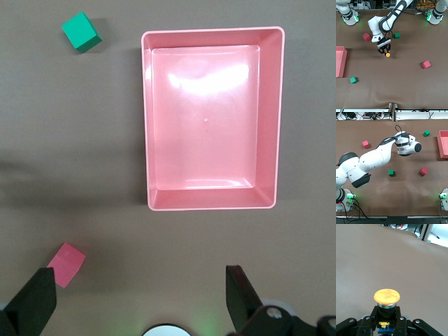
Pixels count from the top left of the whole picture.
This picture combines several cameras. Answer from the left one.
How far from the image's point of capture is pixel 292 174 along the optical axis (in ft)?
2.09

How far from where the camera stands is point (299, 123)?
61.1 centimetres

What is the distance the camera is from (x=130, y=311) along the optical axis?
721 mm

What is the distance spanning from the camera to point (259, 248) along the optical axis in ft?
2.22

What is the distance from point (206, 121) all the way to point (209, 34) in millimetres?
173

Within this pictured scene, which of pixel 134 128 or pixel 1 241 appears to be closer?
pixel 134 128

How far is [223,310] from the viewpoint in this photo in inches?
28.25

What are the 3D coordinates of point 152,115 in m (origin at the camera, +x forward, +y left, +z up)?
(0.582, 0.033, 0.105)

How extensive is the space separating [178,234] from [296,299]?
33.5 cm

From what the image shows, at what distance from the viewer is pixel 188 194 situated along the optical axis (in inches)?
24.55

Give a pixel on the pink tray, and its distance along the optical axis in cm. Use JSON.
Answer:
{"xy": [270, 118], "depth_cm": 54.7}

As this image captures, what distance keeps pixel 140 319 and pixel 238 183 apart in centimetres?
42.0

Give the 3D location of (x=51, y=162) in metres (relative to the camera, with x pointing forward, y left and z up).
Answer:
(0.634, 0.258, 0.012)

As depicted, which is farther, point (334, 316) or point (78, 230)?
point (78, 230)

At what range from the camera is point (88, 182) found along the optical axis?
2.113 feet

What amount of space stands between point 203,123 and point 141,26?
22.9 cm

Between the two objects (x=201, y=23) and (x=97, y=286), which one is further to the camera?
(x=97, y=286)

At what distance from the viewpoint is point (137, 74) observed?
590 millimetres
